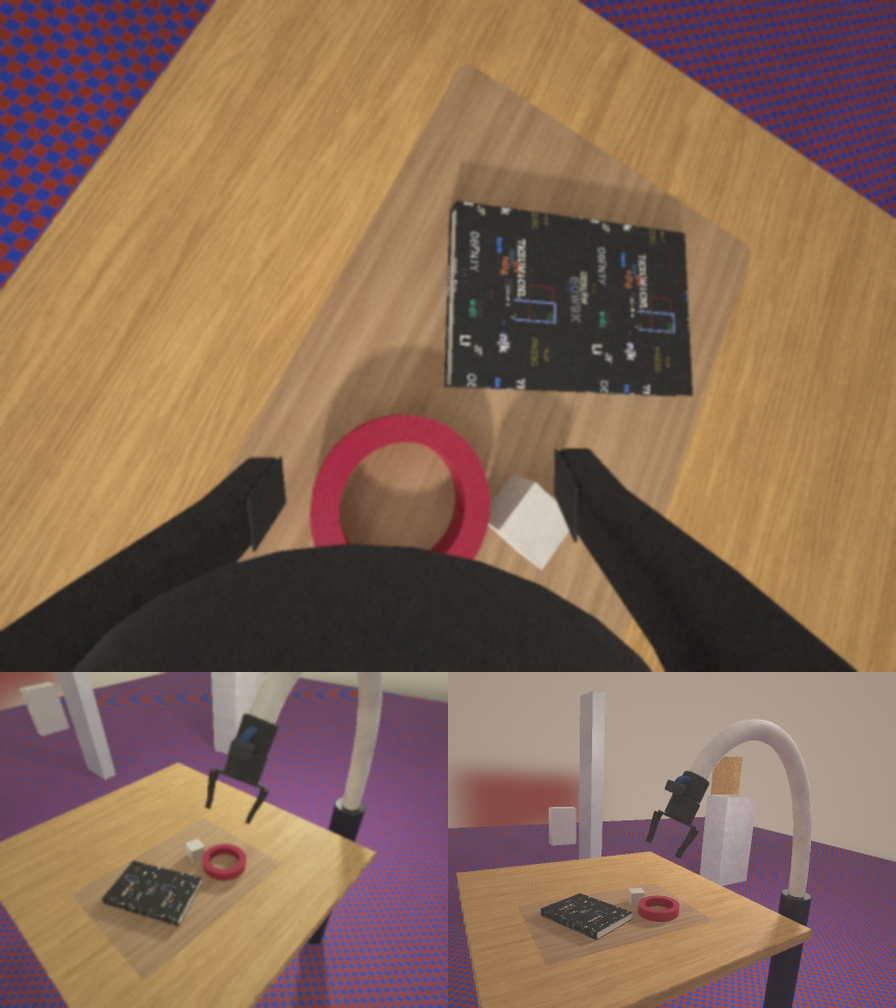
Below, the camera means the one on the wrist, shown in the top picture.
Q: The book near [564, 304] is it farther from camera than the block near [528, 519]? Answer yes or no.
A: yes
Q: Estimate, in the real 3D scene, the distance from the book near [564, 304] to the spot at pixel [831, 604].
A: 33 cm
Q: Looking at this photo, what's the depth of the spot at pixel [482, 127]?
A: 36 cm
Q: the depth at the spot at pixel [692, 149]?
A: 41 cm
Q: Now find how far the spot at pixel [81, 71] is from the block near [528, 519].
A: 117 cm
Q: When you look at this photo, can you tell me which of the two, the spot at pixel [281, 210] or the spot at pixel [81, 71], is positioned farther away from the camera that took it?
A: the spot at pixel [81, 71]
